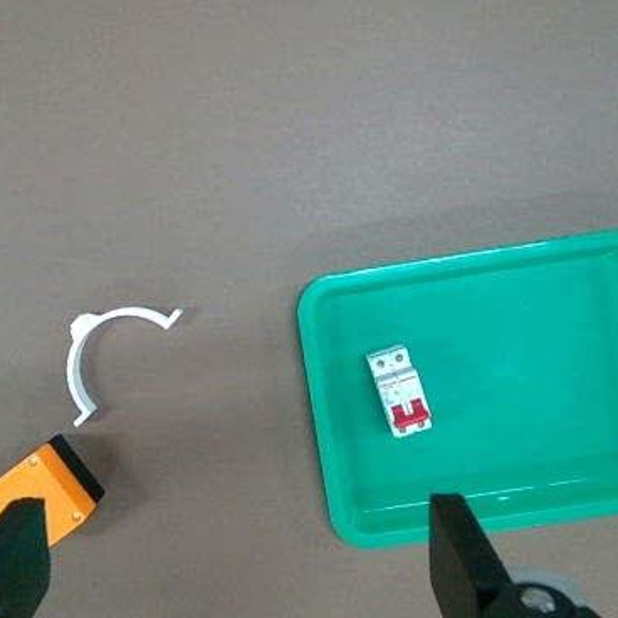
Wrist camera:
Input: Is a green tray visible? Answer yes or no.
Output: Yes.
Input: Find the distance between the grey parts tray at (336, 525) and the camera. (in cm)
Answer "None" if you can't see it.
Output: None
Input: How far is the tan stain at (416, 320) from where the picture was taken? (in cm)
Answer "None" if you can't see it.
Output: None
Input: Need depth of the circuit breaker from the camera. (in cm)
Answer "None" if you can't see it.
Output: 58.1
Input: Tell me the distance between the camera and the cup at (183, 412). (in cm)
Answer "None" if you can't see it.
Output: None
